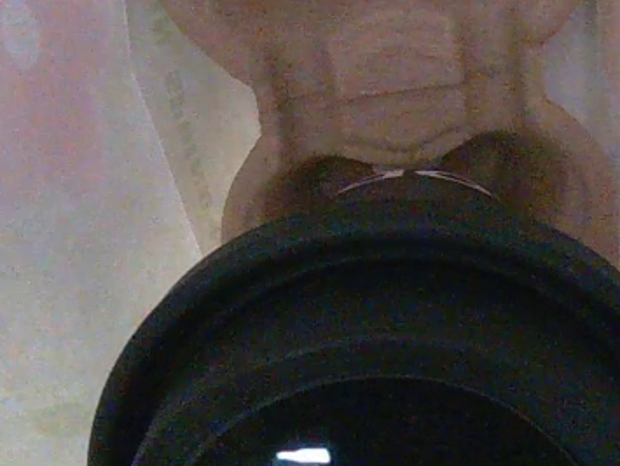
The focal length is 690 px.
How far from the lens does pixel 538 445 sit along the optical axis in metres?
0.067

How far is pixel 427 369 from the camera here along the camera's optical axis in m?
0.068

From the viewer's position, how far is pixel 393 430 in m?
0.072

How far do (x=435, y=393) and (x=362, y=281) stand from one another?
0.053ft

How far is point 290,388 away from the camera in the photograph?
73mm

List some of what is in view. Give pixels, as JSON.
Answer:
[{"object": "brown pulp carrier", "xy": [371, 46]}]

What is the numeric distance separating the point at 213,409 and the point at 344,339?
16 millimetres

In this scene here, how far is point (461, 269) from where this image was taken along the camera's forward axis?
0.261 feet

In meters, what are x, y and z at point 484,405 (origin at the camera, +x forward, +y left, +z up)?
(0.068, -0.018, -0.018)

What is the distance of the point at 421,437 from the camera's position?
0.071 metres

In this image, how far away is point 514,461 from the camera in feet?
0.224

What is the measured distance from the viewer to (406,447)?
0.071 metres

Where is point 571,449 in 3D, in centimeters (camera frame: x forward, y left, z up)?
(6.6, -2.7, -2.2)
